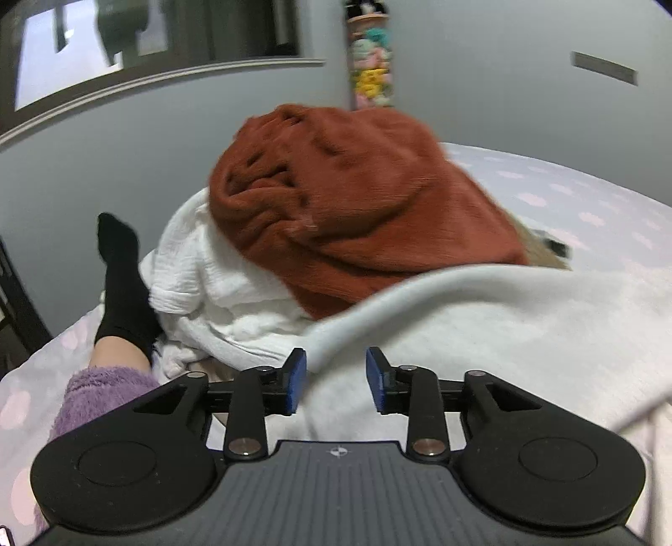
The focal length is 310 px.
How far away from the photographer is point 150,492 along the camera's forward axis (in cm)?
3.9

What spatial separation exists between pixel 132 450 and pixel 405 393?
8.2 centimetres

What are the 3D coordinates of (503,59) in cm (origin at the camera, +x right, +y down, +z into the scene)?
(91.5, -116.8, 117.0)

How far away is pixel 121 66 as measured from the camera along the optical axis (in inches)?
34.48

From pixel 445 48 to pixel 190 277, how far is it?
1860 mm

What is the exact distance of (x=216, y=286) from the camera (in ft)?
0.853

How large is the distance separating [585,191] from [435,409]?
35.69 inches

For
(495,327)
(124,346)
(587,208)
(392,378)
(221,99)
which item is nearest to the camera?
(392,378)

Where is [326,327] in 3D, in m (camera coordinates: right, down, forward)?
(-0.004, 0.033, 0.201)

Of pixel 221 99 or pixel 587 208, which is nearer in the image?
pixel 587 208

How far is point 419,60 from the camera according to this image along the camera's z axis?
1.474m

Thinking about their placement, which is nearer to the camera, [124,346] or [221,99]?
[124,346]

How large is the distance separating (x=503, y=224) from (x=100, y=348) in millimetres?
433

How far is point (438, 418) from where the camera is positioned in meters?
0.069

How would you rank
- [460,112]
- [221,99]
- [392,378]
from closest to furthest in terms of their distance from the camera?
[392,378] < [221,99] < [460,112]

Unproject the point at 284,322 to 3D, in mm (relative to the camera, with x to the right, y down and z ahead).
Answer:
(-39, 37, 250)

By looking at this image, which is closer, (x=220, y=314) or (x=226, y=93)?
(x=220, y=314)

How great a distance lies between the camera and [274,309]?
0.850 ft

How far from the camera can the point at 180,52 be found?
1052 millimetres

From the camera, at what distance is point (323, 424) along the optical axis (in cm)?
19.0

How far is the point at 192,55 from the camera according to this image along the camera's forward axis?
3.617 ft

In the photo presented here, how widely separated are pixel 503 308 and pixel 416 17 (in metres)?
1.941

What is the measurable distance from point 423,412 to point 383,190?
19.7 cm
